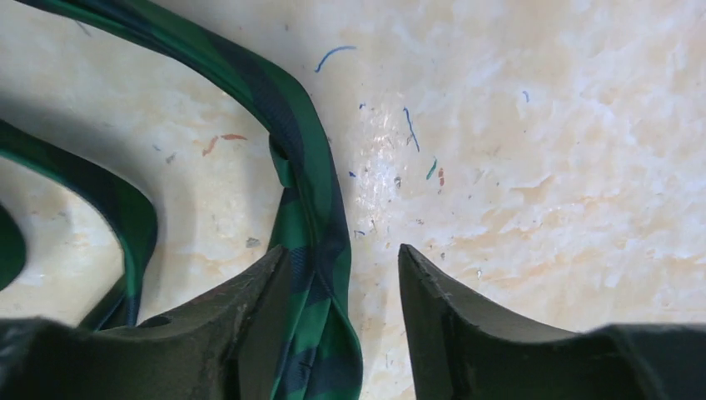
which is nearer, the spot at (x=215, y=340) or the spot at (x=62, y=347)
Format: JSON
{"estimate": "spot at (x=62, y=347)"}
Range to the spot at (x=615, y=44)? Give it in cm. No need to be exact. Format: JSON
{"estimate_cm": 19}
How far does the spot at (x=17, y=98) sit from the spot at (x=62, y=347)? Give it in cm. No need to be exact. Format: JSON
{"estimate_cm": 17}
Need to know if the spot at (x=227, y=341) is further from the camera than the spot at (x=365, y=309). Format: JSON
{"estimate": false}
